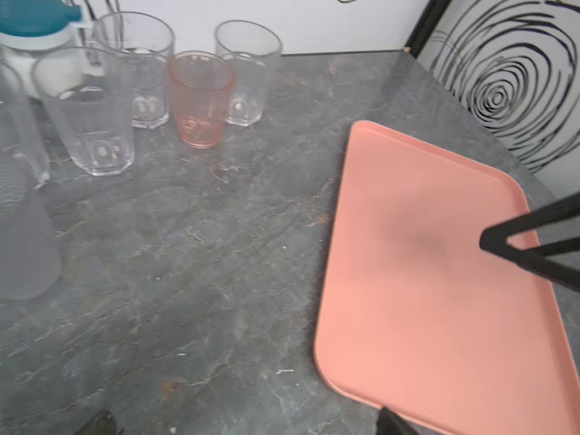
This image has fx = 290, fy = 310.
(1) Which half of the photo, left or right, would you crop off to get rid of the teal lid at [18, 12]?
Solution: left
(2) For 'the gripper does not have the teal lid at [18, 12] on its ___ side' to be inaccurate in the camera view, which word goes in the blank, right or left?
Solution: left
